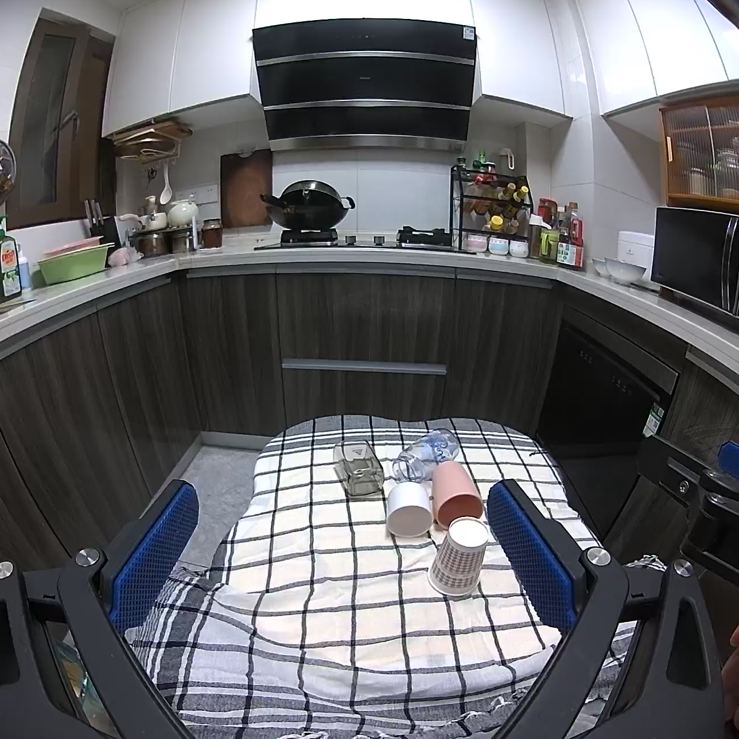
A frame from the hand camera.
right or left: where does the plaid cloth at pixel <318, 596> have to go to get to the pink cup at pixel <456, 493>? right
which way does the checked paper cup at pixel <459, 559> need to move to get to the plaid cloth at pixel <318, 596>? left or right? left
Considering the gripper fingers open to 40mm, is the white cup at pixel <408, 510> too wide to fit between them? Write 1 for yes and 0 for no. 1
